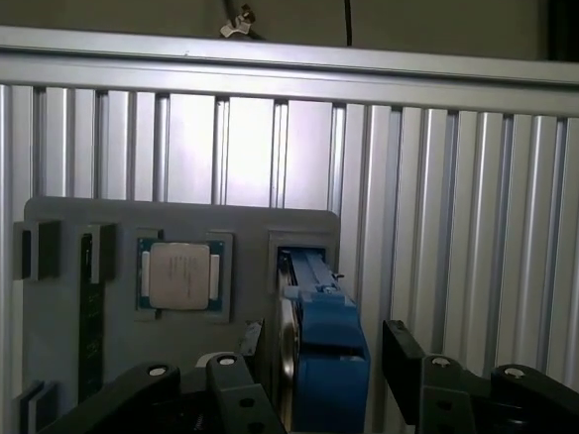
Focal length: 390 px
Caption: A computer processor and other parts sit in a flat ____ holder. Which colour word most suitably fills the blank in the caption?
Grey
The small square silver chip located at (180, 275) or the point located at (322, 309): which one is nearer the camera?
the point located at (322, 309)
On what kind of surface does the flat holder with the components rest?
It rests on a silver, metallic-looking surface with parallel grooves.
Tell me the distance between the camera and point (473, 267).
11 inches
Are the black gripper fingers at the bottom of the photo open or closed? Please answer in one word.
Open
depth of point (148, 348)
10 inches
